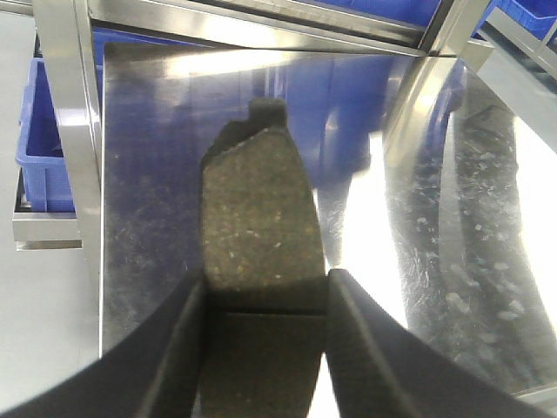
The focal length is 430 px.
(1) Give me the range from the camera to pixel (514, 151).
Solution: Roughly 599 mm.
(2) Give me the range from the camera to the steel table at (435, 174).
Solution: Roughly 532 mm.
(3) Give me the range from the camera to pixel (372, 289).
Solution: Roughly 392 mm.
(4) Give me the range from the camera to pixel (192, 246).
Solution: Roughly 385 mm.
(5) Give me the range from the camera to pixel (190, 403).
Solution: Roughly 96 mm.
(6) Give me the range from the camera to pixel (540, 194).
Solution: Roughly 542 mm.
